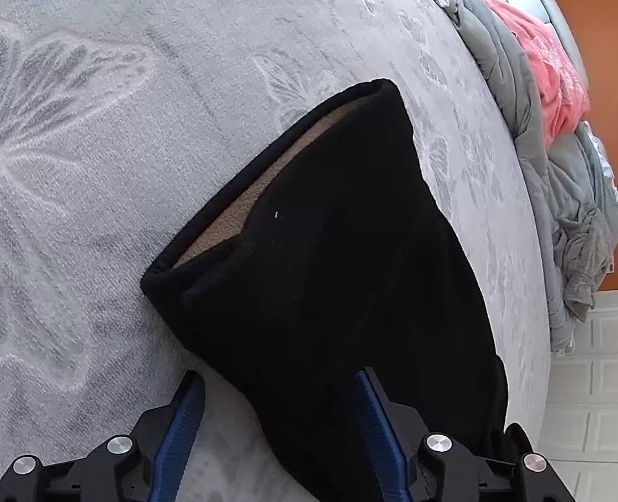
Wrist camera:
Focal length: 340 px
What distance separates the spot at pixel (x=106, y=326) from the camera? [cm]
9.2
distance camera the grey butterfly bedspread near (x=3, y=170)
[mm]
73
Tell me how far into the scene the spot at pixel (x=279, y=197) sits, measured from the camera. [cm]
12.6
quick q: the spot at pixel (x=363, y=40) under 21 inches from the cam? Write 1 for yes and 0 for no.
1
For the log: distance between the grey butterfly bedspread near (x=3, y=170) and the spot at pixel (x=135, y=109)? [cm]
5.4
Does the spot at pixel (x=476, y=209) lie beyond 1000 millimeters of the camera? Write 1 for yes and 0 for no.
0
